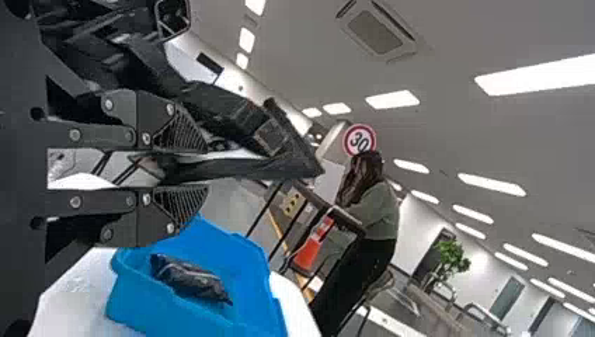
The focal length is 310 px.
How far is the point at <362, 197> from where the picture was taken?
Looks like 210.6 cm.
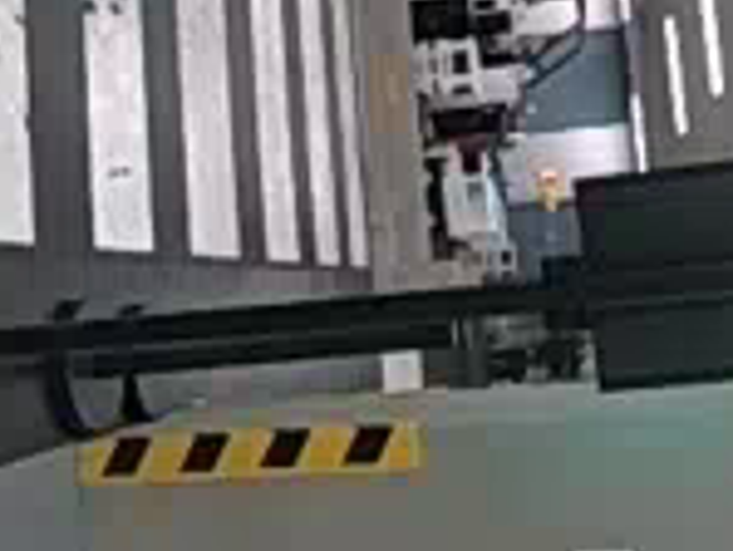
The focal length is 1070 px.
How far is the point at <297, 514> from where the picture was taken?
Looks like 243.7 cm.
